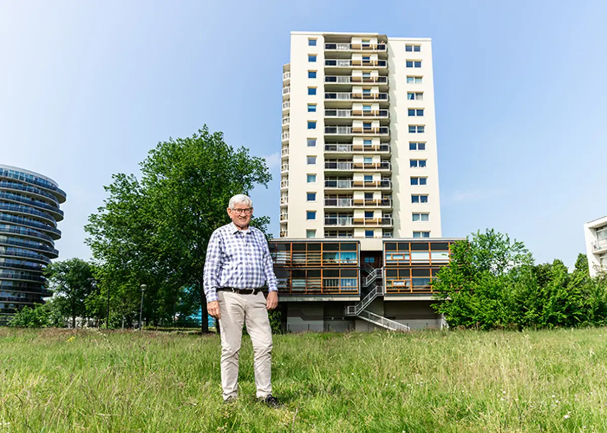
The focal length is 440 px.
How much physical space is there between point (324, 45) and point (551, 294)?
147 feet

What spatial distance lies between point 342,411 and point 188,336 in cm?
1268

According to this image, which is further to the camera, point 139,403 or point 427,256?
point 427,256

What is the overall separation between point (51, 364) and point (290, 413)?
3.71m

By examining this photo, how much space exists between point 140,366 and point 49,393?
1751 millimetres

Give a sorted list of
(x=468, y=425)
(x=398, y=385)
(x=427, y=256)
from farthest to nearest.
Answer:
(x=427, y=256)
(x=398, y=385)
(x=468, y=425)

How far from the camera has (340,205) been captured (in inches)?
2029

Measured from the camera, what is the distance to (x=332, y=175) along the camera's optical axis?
53.8m

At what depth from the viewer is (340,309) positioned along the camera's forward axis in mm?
41031

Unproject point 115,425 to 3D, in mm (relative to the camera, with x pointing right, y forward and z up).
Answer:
(-1223, 2855, -1359)

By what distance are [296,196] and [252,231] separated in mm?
47349

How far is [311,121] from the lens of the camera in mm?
55469

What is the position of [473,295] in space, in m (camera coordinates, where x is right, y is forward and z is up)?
(13.20, 34.12, -6.14)

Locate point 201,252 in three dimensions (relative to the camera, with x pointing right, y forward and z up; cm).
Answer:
(-670, 2886, -236)

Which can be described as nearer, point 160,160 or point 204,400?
point 204,400

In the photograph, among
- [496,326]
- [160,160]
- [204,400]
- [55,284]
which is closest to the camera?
[204,400]

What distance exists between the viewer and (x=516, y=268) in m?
36.9

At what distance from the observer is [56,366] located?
5.59 meters

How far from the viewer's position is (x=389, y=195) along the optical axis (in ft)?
174

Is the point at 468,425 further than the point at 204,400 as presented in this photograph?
No

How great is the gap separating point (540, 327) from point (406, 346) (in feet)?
59.6

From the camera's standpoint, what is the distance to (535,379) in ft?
13.2

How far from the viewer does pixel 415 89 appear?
185 feet
